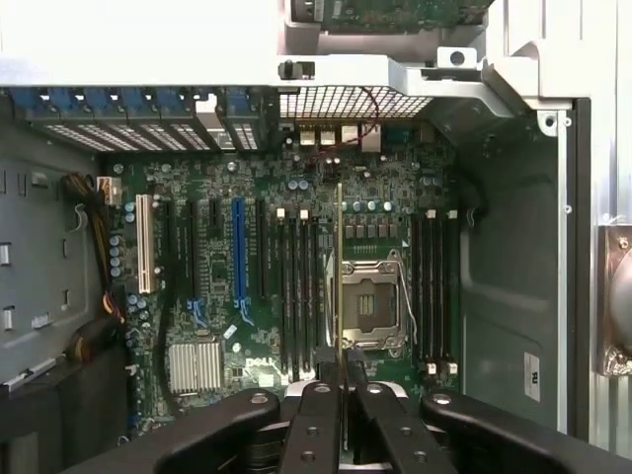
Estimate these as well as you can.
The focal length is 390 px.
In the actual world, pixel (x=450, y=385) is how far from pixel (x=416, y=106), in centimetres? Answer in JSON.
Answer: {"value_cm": 26.1}
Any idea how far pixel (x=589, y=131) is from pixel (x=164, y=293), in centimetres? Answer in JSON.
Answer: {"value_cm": 33.9}
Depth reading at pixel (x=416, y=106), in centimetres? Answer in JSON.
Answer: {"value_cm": 29.4}
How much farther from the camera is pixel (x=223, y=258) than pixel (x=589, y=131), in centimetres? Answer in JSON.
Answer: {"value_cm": 13.5}
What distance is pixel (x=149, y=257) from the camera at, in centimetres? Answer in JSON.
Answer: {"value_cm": 33.9}
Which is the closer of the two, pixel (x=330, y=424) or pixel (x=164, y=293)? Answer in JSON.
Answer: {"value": "pixel (x=330, y=424)"}
